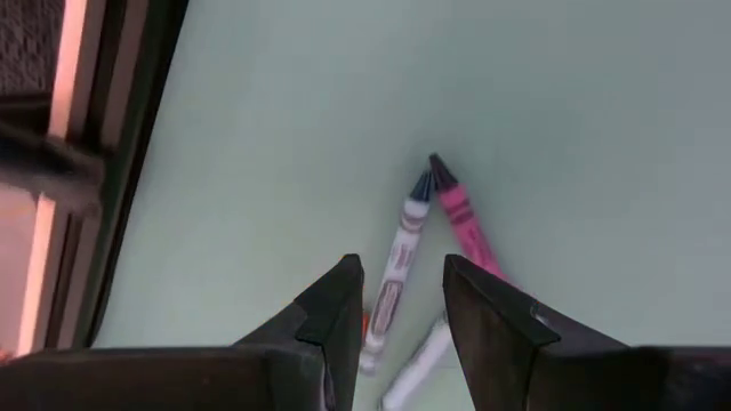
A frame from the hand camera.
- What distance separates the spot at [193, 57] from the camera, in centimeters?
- Roughly 14.3 centimeters from the viewpoint.
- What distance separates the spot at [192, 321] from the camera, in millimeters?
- 185 millimeters, roughly.
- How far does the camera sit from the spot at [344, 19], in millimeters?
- It's roughly 129 millimeters from the lens.
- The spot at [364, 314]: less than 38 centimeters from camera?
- Yes
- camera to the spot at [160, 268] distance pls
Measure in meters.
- Approximately 0.179 meters.
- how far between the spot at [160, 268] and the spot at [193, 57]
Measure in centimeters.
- ~10.1 centimeters
